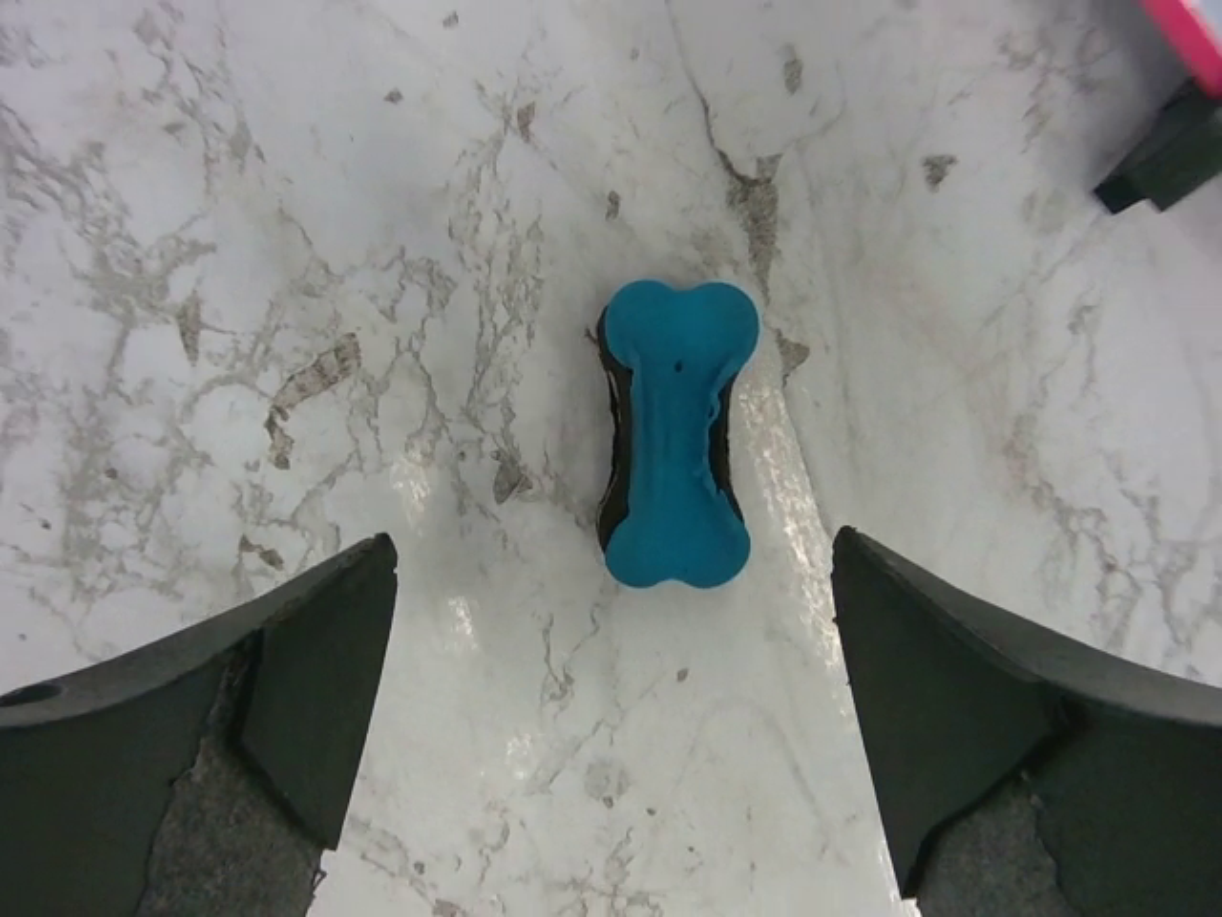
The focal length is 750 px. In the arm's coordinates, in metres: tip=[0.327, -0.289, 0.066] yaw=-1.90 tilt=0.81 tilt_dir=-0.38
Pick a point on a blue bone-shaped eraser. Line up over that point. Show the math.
Blue bone-shaped eraser: at (673, 436)
Going straight down, the gripper lands at: (608, 532)
Gap right in the image ≈ 0.014 m
Gap up in the image ≈ 0.023 m
Image right, in the arm's axes = (cos(yaw), sin(yaw)) = (cos(-1.90), sin(-1.90)) = (-0.323, -0.946)
Image up, in the arm's axes = (-sin(yaw), cos(yaw)) = (0.946, -0.323)
Move = gap right × image right + gap up × image up = 0.014 × (-0.323, -0.946) + 0.023 × (0.946, -0.323) = (0.017, -0.021) m
Target = tip + move = (0.327, -0.289) + (0.017, -0.021) = (0.344, -0.310) m
Length of the move = √(0.017² + (-0.021)²) = 0.027 m
Already lined up (within 0.02 m)? 0.027 ≥ 0.02, so no
